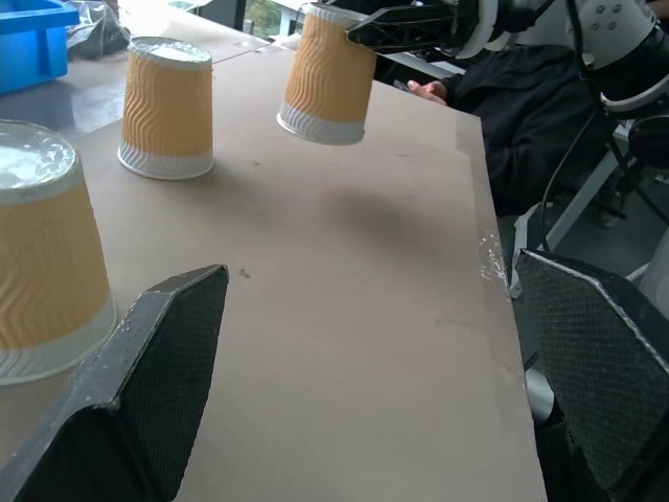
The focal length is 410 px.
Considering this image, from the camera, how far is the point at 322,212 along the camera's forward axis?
13.05 inches

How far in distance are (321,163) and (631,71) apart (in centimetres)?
26.4

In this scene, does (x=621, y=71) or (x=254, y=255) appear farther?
(x=621, y=71)

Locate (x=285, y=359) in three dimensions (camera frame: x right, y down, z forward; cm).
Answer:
(-2.4, 5.5, 21.1)

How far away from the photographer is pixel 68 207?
0.486 ft

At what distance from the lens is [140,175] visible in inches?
11.83

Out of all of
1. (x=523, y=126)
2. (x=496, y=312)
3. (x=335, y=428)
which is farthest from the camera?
(x=523, y=126)

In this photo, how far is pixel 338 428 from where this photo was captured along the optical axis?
0.189 metres

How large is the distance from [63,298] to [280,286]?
0.117 meters

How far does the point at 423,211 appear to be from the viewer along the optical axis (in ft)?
1.249

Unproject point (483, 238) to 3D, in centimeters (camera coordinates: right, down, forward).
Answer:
(13.5, -1.1, 37.3)

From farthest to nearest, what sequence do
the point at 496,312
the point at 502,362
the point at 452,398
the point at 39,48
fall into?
the point at 39,48
the point at 496,312
the point at 502,362
the point at 452,398

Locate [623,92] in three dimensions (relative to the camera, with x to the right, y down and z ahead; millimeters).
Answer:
(236, -130, 333)

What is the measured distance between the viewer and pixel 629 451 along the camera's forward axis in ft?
0.206

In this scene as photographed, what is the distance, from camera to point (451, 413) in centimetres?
21.5

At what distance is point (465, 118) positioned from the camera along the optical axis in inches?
28.45

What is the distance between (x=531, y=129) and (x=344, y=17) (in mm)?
670

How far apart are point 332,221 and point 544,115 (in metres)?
0.689

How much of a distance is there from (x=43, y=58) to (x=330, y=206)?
0.280 meters

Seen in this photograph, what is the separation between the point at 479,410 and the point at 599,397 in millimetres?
167

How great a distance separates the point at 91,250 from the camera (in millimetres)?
166

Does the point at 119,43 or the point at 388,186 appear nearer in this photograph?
the point at 388,186
